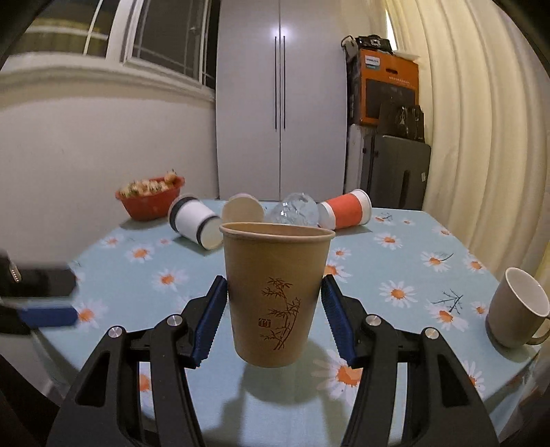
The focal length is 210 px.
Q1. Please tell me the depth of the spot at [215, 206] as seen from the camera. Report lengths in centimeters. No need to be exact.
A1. roughly 51 centimeters

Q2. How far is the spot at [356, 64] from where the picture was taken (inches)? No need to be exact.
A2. roughly 40 inches

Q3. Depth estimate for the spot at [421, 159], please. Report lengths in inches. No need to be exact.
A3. roughly 37 inches

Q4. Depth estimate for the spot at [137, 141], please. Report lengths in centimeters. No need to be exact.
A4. roughly 74 centimeters

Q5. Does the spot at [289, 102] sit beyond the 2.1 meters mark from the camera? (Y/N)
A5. N

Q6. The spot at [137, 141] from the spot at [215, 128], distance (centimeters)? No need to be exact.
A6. roughly 93 centimeters

